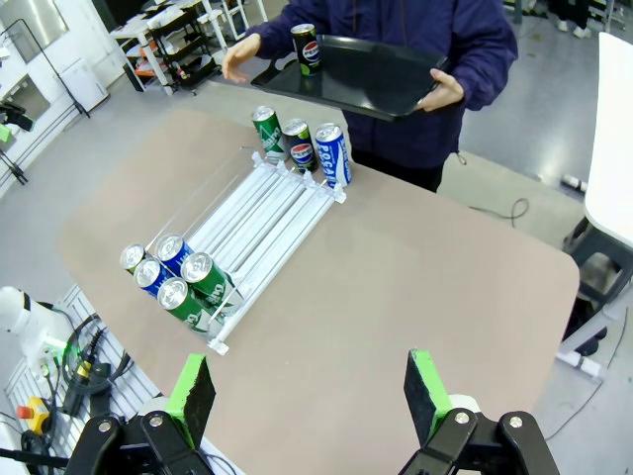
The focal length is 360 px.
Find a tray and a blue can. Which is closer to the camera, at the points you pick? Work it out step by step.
Tray: pixel (368, 78), depth ≈ 60.7 cm
Blue can: pixel (172, 249), depth ≈ 53.5 cm
Comparison: 53.5 < 60.7
Closer to the camera: blue can
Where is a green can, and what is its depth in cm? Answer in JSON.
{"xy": [264, 116], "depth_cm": 70.1}
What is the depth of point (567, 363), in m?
1.24
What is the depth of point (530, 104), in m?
2.00
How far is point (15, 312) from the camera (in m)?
0.65
